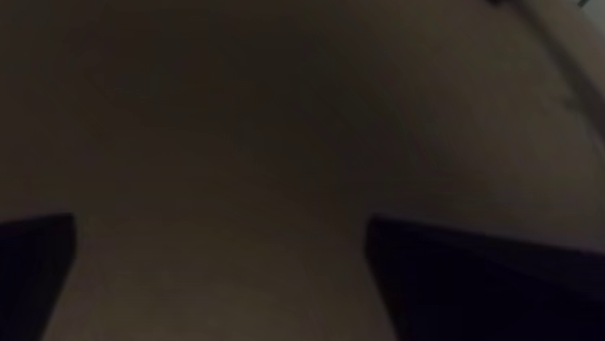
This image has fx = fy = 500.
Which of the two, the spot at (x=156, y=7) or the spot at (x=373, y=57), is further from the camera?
The spot at (x=373, y=57)
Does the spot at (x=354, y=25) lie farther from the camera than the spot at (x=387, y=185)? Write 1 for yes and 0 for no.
1
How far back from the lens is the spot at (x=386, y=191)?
36.3 centimeters
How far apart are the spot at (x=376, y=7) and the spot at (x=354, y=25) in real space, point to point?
4.7 centimeters
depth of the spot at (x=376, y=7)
47.1 centimeters
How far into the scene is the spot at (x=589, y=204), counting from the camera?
47.1 centimeters
